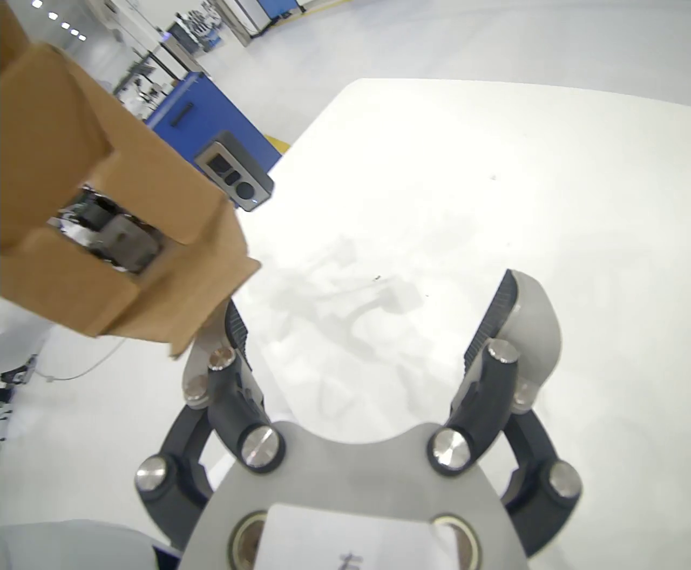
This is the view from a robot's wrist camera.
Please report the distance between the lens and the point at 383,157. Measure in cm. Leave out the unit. 47.7
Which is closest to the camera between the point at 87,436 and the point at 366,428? point at 366,428
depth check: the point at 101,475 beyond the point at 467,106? yes
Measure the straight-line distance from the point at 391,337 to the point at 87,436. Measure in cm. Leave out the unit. 288.1
